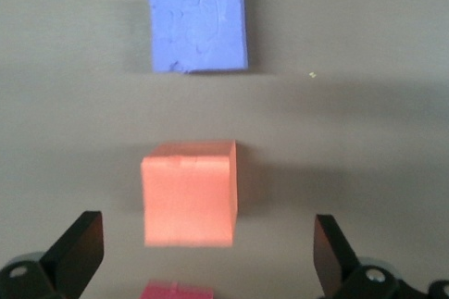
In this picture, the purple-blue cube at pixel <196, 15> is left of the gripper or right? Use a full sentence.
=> To reach the purple-blue cube at pixel <196, 15>, the hand has to go left.
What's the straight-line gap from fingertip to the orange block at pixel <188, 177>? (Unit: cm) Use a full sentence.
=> The orange block at pixel <188, 177> is located 8cm from the end effector's fingertips.
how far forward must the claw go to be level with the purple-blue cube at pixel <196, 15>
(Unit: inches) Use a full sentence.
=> In the gripper's forward direction, the gap from the tips to the purple-blue cube at pixel <196, 15> measures 3in.
